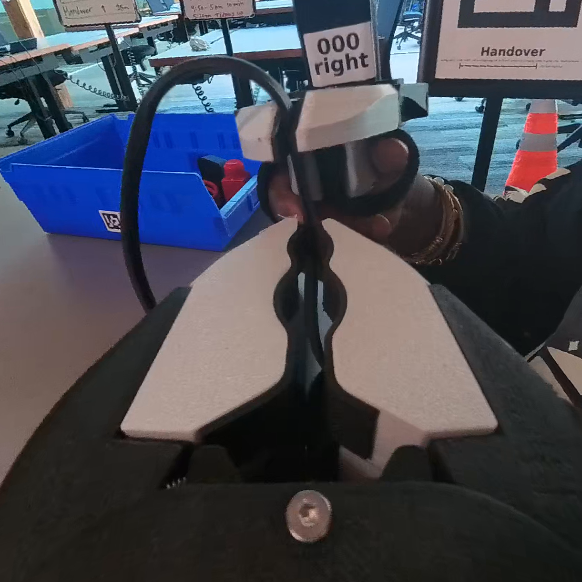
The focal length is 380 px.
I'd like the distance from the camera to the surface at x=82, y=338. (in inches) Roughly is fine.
Its depth is about 14in.
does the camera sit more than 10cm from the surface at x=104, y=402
nope
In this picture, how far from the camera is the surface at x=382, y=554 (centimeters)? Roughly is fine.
5cm, roughly.
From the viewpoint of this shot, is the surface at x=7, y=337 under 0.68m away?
yep
